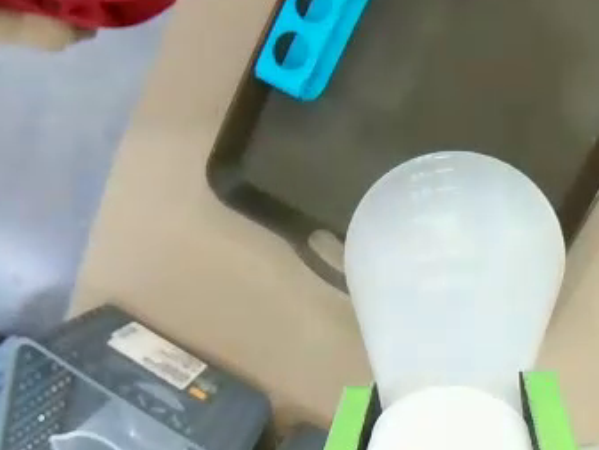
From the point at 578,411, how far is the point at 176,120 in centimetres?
43.8

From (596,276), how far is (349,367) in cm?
23.0

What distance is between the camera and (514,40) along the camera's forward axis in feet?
1.506

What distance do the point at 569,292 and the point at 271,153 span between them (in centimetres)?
27.4

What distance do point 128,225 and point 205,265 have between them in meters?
0.085

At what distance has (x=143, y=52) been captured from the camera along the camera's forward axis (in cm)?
155.4

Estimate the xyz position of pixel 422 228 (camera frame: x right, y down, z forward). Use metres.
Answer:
(0.038, 0.001, 0.197)

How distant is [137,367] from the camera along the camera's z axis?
0.542m

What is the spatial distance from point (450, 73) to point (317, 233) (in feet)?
0.561

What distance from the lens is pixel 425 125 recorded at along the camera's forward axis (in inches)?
19.45

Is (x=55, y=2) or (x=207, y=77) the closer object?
(x=207, y=77)

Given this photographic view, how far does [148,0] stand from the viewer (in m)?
0.663

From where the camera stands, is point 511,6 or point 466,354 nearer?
point 466,354

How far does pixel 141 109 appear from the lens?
56.5 cm

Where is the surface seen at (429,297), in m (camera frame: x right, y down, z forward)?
(0.034, 0.020, 0.169)

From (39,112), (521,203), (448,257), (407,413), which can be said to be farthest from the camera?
(39,112)

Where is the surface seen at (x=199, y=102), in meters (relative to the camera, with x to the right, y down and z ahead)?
(-0.087, -0.105, 0.547)

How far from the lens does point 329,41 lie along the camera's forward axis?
459 mm

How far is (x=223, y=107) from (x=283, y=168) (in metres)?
0.074

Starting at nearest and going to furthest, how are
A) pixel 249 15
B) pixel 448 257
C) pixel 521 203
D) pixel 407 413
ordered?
pixel 407 413, pixel 448 257, pixel 521 203, pixel 249 15

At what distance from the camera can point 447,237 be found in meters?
0.190

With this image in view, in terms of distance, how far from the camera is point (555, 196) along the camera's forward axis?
1.563 ft
